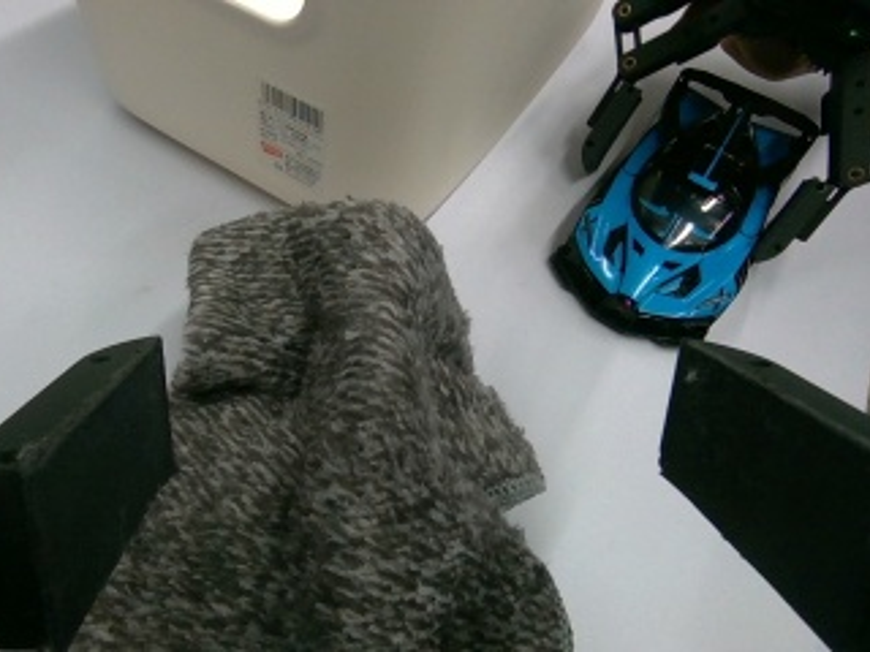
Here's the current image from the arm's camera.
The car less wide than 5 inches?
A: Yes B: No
A
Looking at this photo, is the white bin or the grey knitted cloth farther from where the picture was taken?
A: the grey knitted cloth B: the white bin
B
